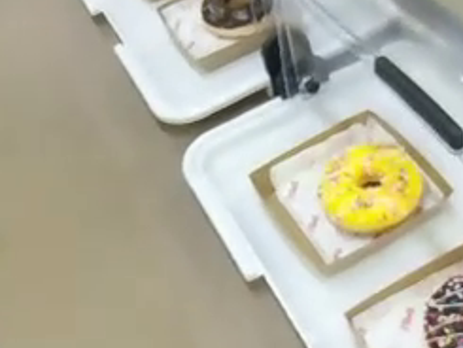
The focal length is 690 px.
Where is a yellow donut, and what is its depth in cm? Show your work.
Pixel: (375, 180)
Edge pixels: (320, 190), (422, 190)
Size in the image = 422 − 320 = 102 px
Actual size ≈ 9.2 cm
Distance = focal length × actual size ÷ size in the image = 690 × 9.2 ÷ 102 = 62.2 cm
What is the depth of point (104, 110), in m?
0.795
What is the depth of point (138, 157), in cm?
73.4
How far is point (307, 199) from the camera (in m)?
0.635
